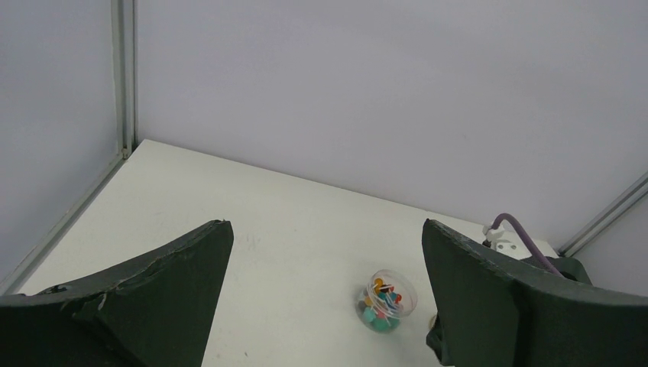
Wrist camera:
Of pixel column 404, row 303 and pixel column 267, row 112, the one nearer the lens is pixel column 404, row 303.
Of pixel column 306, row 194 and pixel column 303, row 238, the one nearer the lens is pixel column 303, row 238.
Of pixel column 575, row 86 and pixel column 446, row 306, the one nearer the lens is pixel column 446, row 306.
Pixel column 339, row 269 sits 61cm from the camera.
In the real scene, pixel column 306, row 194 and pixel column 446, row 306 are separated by 64cm, point to point.
